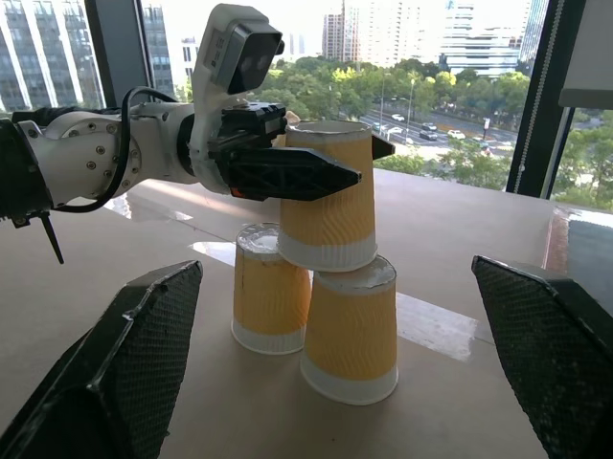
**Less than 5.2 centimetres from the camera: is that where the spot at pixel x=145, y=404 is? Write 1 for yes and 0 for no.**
0

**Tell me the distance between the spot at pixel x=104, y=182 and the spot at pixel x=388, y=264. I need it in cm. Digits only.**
20.9

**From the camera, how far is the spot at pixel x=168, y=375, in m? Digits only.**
0.077

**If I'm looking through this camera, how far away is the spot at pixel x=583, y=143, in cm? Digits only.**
75.1

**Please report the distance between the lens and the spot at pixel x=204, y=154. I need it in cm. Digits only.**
24.9

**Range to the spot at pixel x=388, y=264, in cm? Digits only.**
24.9

